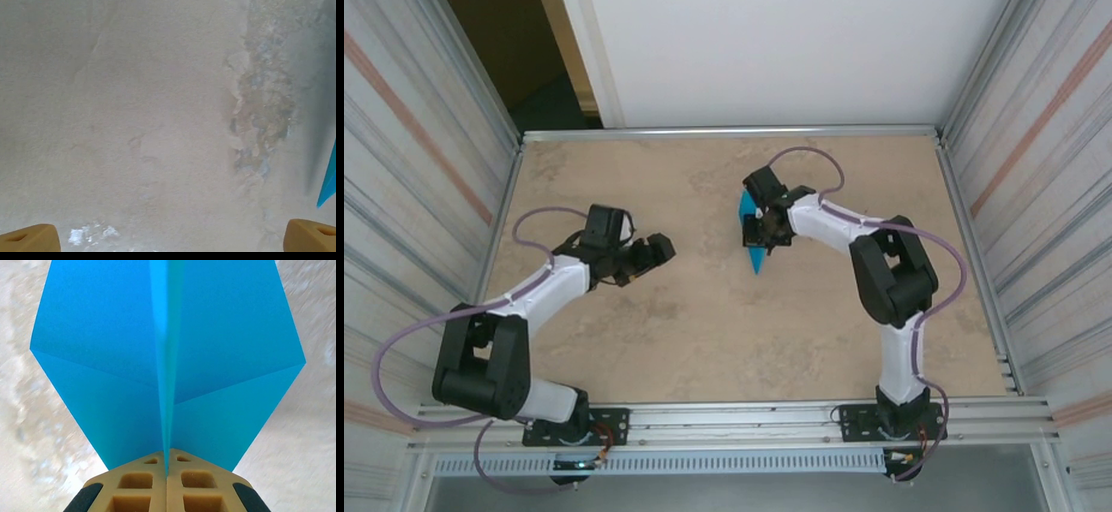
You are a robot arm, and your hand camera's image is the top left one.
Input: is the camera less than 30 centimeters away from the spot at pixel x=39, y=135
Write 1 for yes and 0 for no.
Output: 1
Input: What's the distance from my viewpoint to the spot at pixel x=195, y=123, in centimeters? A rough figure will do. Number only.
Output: 19
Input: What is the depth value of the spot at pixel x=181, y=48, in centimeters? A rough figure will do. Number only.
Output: 18
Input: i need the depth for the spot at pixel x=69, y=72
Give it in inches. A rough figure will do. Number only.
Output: 6
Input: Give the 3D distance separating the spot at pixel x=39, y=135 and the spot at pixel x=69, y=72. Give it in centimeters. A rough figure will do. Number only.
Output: 4
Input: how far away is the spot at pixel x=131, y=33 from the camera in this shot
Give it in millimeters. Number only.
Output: 158
